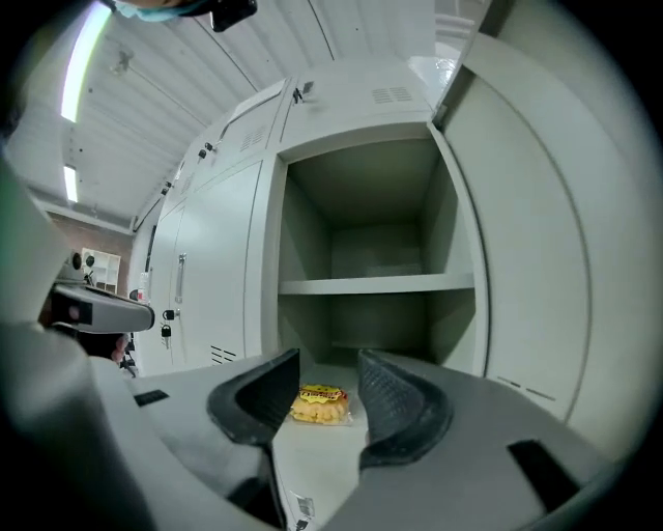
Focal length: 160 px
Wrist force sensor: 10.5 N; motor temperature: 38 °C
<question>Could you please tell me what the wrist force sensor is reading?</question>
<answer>The wrist force sensor is reading 10.5 N.</answer>
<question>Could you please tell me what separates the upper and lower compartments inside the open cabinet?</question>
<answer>A horizontal shelf</answer>
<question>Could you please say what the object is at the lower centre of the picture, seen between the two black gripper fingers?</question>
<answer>It is a clear packet of yellowish snacks with a yellow and red label.</answer>
<question>From the camera's point of view, which is nearer: the spot at pixel column 201, row 233 or the point at column 322, row 407? Reply in plain English.</question>
<answer>From the camera's viewpoint, the closer of the spot at pixel column 201, row 233 and the point at column 322, row 407 is the point at column 322, row 407.</answer>
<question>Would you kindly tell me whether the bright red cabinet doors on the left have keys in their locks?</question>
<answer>The cabinet doors on the left are not bright red but white or pale grey, and there are keys in their locks.</answer>
